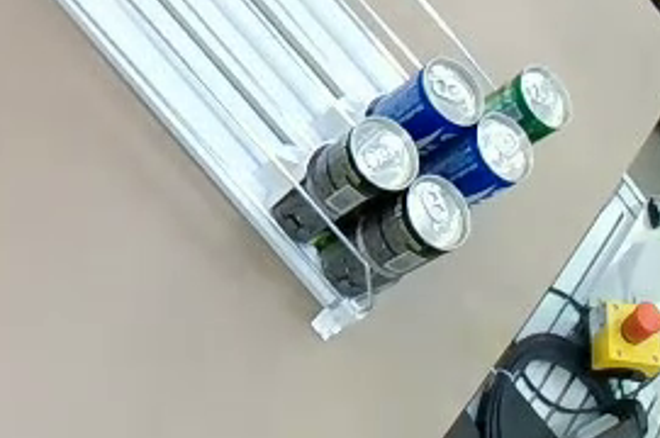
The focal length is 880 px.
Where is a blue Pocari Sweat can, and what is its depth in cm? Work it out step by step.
Location: (437, 100)
Edge pixels: (409, 78), (451, 138)
Size in pixels = sqrt((451 - 409)**2 + (138 - 78)**2) = 73 px
Actual size ~ 5.0 cm
Depth = focal length * actual size / size in pixels = 880 * 5.0 / 73 = 60.3 cm
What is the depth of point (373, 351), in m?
0.66
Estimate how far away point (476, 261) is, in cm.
74.1
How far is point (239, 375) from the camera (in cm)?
60.2
